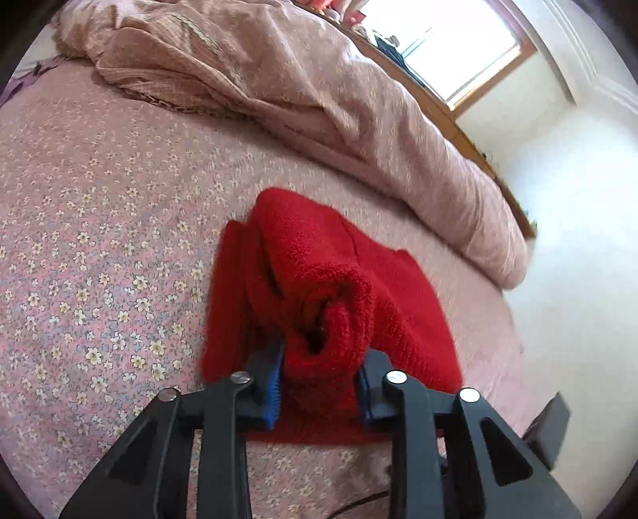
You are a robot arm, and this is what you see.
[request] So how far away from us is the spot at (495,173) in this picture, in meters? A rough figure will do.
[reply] 1.65 meters.
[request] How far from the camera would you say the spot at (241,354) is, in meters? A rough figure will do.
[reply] 0.15 meters.
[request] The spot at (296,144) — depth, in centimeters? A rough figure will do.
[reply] 34 centimeters.
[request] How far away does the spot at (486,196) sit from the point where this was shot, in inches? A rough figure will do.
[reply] 20 inches.
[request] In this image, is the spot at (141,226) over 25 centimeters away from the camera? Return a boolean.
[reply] False
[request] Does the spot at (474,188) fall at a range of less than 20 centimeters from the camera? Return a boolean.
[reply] False
